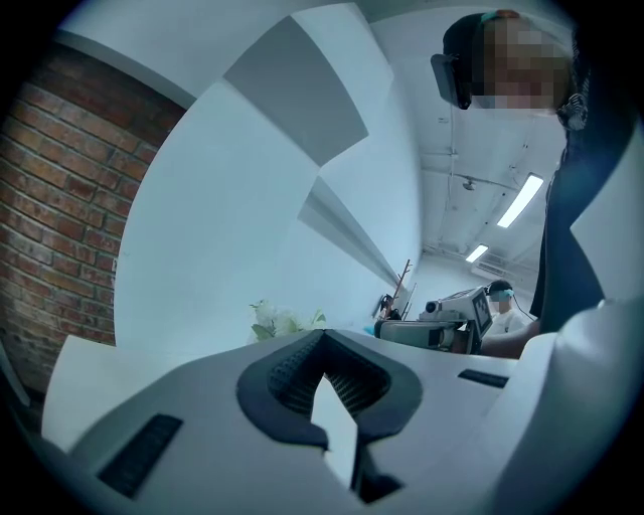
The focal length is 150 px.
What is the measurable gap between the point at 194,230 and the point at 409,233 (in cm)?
235.4

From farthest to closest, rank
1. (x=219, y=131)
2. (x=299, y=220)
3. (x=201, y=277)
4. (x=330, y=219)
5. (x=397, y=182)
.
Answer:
(x=397, y=182), (x=330, y=219), (x=299, y=220), (x=201, y=277), (x=219, y=131)

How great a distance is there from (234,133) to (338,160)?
0.435 m

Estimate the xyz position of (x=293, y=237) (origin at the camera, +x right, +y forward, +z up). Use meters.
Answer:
(-0.141, 0.737, 0.093)

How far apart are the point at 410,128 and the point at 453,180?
1.137 meters

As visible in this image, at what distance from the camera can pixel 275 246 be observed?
46.4 centimetres

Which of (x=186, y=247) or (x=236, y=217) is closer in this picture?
(x=186, y=247)

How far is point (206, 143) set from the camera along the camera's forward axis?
239mm

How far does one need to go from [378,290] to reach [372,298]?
8.11 inches

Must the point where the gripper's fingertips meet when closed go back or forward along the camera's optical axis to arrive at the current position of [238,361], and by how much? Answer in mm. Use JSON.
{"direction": "back", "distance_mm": 48}

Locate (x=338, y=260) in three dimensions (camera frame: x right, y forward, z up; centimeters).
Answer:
(12.1, 110.1, -2.4)

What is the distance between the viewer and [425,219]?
10.138ft

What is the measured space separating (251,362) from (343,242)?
1051 mm

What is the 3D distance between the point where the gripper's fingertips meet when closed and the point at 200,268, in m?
0.370

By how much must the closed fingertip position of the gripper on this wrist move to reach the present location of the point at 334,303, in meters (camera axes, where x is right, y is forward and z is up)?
(0.100, 1.150, -0.344)

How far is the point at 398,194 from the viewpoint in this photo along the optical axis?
129.1cm

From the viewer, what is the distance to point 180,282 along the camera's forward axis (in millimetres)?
285

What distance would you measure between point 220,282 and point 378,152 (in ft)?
3.537

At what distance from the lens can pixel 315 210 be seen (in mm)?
790

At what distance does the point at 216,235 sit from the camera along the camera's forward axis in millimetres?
327

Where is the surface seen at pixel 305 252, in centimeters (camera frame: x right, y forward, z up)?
(-9.1, 83.0, 2.1)

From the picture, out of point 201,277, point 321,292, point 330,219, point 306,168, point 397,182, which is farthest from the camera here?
point 397,182

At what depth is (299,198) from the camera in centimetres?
47.4

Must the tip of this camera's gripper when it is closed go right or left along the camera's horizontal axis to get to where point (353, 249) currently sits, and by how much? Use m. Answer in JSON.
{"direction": "right", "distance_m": 0.252}

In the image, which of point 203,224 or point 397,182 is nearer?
point 203,224

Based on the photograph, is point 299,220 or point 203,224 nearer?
point 203,224

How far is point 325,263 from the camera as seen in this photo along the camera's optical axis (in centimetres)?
99.4
